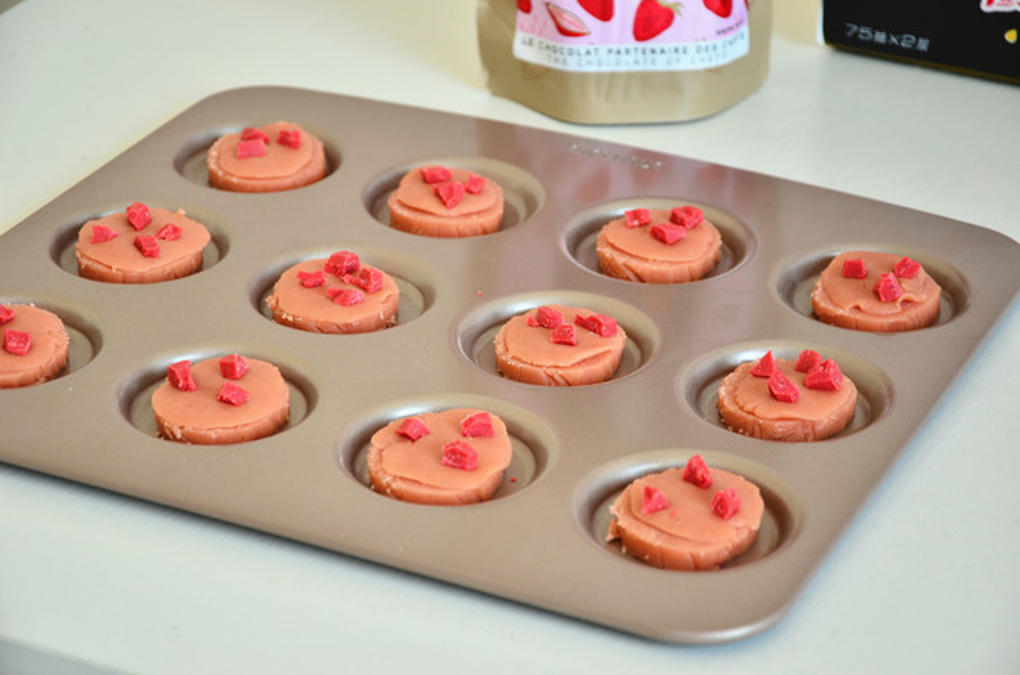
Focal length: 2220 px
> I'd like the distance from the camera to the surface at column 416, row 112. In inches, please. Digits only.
38.7
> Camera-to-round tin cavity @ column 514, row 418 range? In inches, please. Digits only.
30.1
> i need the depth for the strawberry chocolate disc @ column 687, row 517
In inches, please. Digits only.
27.7
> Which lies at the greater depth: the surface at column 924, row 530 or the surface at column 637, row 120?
surface at column 637, row 120
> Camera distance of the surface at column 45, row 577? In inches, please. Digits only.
27.3
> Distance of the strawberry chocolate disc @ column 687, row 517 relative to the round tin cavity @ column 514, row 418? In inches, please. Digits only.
3.4
